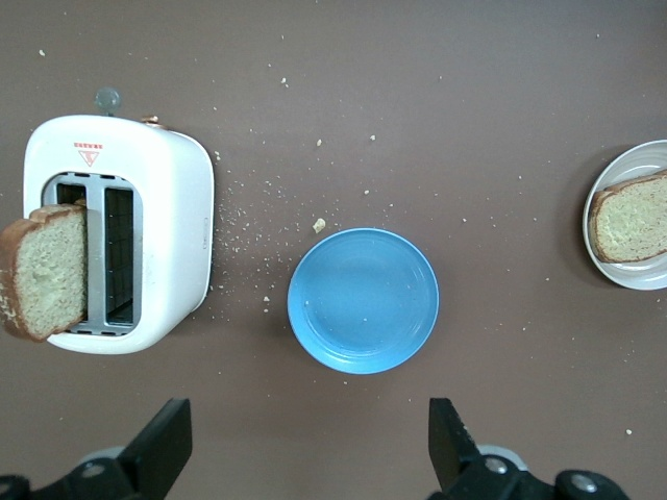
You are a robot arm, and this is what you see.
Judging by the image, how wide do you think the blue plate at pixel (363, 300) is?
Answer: approximately 7.9 in
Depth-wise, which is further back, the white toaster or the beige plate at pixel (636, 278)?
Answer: the beige plate
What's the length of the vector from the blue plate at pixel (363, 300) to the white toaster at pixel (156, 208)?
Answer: approximately 11.4 in
